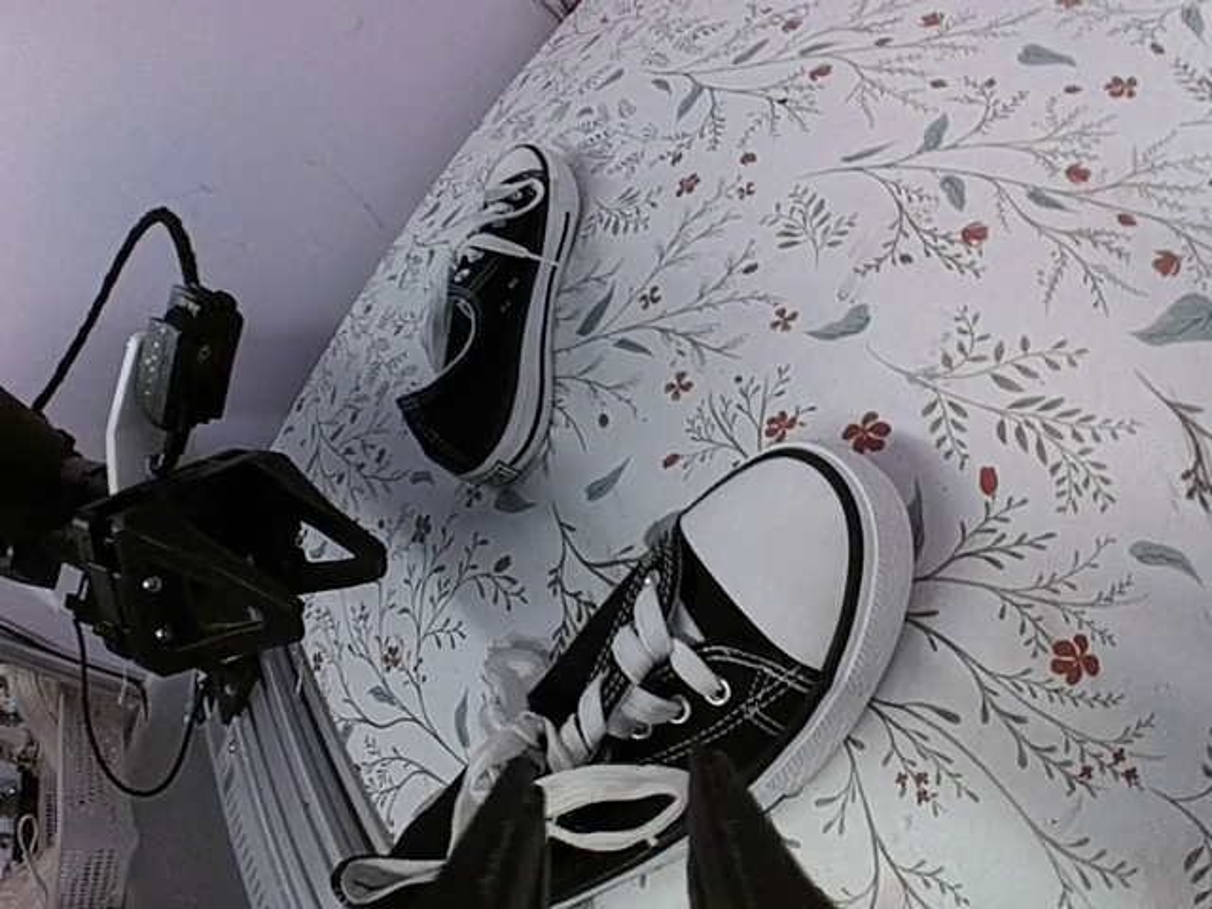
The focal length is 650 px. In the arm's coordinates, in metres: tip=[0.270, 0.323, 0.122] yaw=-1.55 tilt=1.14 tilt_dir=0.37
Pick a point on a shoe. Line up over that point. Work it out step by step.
Shoe: pixel (478, 421)
Going straight down, the gripper lands at: (846, 784)
Offset right in the image ≈ -0.134 m
Offset up in the image ≈ 0.174 m
Image right, in the arm's axes = (cos(yaw), sin(yaw)) = (cos(-1.55), sin(-1.55)) = (0.021, -1.000)
Image up, in the arm's axes = (-sin(yaw), cos(yaw)) = (1.000, 0.021)
Move = offset right * image right + offset up * image up = -0.134 * (0.021, -1.000) + 0.174 * (1.000, 0.021) = (0.171, 0.138) m
Target = tip + move = (0.270, 0.323) + (0.171, 0.138) = (0.441, 0.461) m
Length of the move = sqrt(0.171^2 + 0.138^2) = 0.220 m
Lined up before the move (within 0.02 m)? 0.220 >= 0.02, so no
